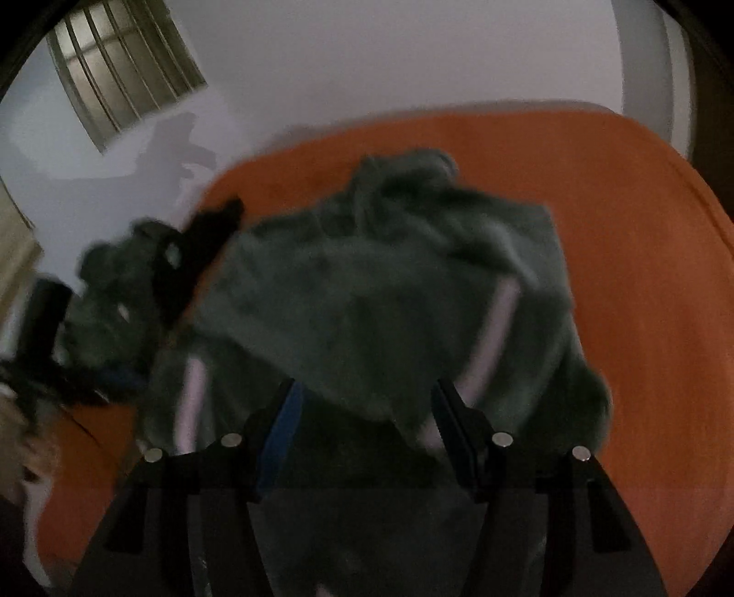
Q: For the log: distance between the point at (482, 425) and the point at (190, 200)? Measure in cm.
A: 106.8
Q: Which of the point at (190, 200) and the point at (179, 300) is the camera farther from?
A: point at (190, 200)
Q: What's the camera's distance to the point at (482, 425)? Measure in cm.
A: 8.4
